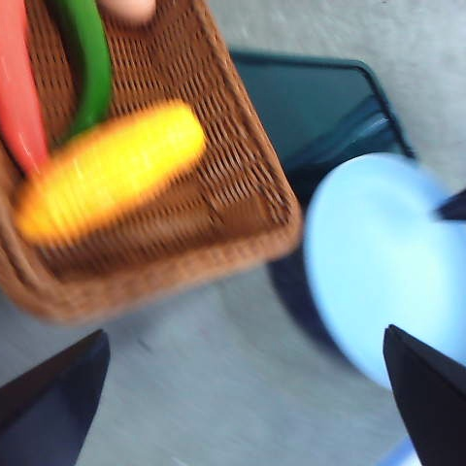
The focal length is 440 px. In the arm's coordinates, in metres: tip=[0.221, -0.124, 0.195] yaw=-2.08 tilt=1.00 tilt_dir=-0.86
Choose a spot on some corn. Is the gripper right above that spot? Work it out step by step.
Corn: pixel (116, 165)
Spot straight below the gripper: (106, 428)
Gap right in the picture ≈ -0.031 m (measured in the arm's xy plane; from this camera angle, the point appears right of the landing spot)
Gap up in the picture ≈ 0.135 m
Picture right, in the arm's axes = (cos(yaw), sin(yaw)) = (cos(-2.08), sin(-2.08)) = (-0.487, -0.873)
Picture up, in the arm's axes = (-sin(yaw), cos(yaw)) = (0.873, -0.487)
Move = gap right × picture right + gap up × picture up = -0.031 × (-0.487, -0.873) + 0.135 × (0.873, -0.487) = (0.133, -0.039) m
New position = tip + move = (0.221, -0.124) + (0.133, -0.039) = (0.354, -0.163) m
Distance to move = √(0.133² + (-0.039)²) = 0.139 m
Lined up (within 0.02 m)? 0.139 ≥ 0.02, so no
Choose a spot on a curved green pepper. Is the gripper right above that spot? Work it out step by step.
Curved green pepper: pixel (78, 18)
Spot straight below the gripper: (106, 428)
Gap right in the picture ≈ -0.076 m
Gap up in the picture ≈ 0.252 m
Picture right, in the arm's axes = (cos(yaw), sin(yaw)) = (cos(-2.08), sin(-2.08)) = (-0.487, -0.873)
Picture up, in the arm's axes = (-sin(yaw), cos(yaw)) = (0.873, -0.487)
Move = gap right × picture right + gap up × picture up = -0.076 × (-0.487, -0.873) + 0.252 × (0.873, -0.487) = (0.257, -0.056) m
New position = tip + move = (0.221, -0.124) + (0.257, -0.056) = (0.478, -0.180) m
Distance to move = √(0.257² + (-0.056)²) = 0.263 m
Lined up (within 0.02 m)? 0.263 ≥ 0.02, so no
